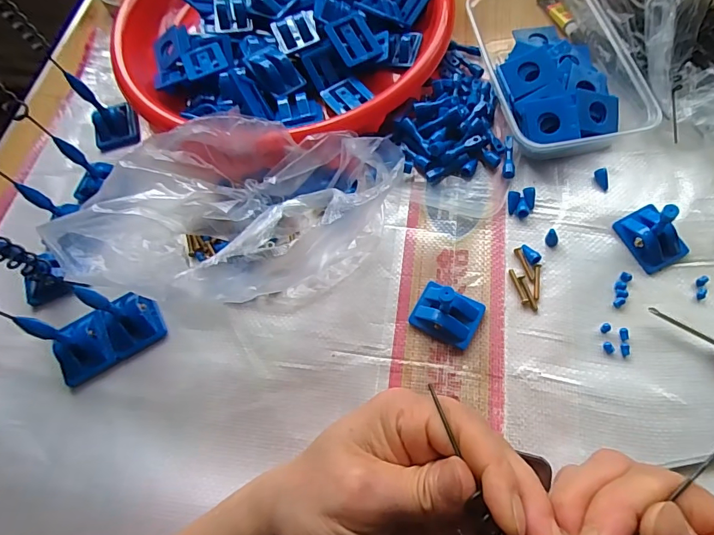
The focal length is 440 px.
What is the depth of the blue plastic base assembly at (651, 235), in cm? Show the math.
Endpoints: (620, 240), (679, 209)
Physical span ~ 4.6 cm
Span in pixels = sqrt((679 - 620)**2 + (240 - 209)**2) = 67 px
Distance = focal length * physical span / span in pixels = 440 * 4.6 / 67 = 30.2 cm
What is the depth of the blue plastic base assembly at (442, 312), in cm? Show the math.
Endpoints: (417, 300), (476, 331)
Physical span ~ 4.5 cm
Span in pixels = sqrt((476 - 417)**2 + (331 - 300)**2) = 67 px
Distance = focal length * physical span / span in pixels = 440 * 4.5 / 67 = 29.6 cm
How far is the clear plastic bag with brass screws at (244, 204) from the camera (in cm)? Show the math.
Endpoints: (43, 227), (369, 250)
Physical span ~ 22.7 cm
Span in pixels = sqrt((369 - 43)**2 + (250 - 227)**2) = 327 px
Distance = focal length * physical span / span in pixels = 440 * 22.7 / 327 = 30.5 cm
